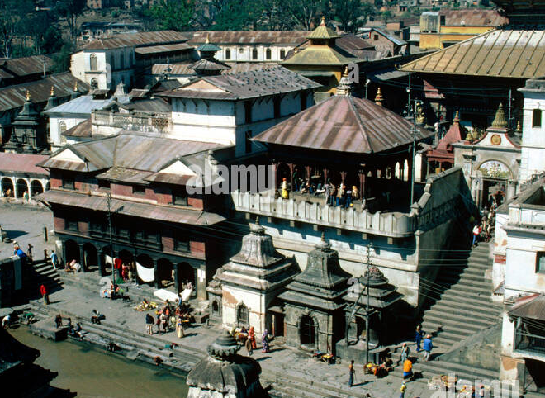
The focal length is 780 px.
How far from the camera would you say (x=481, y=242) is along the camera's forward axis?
37613 mm

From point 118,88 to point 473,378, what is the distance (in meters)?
41.6

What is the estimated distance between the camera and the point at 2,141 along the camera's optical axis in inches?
2710

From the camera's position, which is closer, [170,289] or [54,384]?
[54,384]

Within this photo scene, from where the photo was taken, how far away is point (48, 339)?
36.8 metres

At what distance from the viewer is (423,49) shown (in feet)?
265

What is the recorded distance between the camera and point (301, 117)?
38282 mm

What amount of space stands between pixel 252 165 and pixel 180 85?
8386mm

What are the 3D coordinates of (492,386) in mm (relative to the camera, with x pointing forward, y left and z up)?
(29264, -8130, -6937)

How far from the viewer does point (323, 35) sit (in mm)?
63023

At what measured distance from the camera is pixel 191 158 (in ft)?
129

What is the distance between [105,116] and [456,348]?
2842 cm

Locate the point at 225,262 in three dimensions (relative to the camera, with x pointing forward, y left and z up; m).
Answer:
(39.26, 2.41, -3.23)

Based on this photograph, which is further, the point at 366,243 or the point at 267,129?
the point at 267,129

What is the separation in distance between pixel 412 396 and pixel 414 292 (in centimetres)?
621

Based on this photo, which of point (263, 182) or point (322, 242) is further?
point (263, 182)

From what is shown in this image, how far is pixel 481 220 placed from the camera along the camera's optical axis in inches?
1528

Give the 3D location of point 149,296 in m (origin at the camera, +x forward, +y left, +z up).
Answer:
(39.75, 6.35, -4.99)

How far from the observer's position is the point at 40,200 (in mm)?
44538

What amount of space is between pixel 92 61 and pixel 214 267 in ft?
142

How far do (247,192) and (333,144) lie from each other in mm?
5397
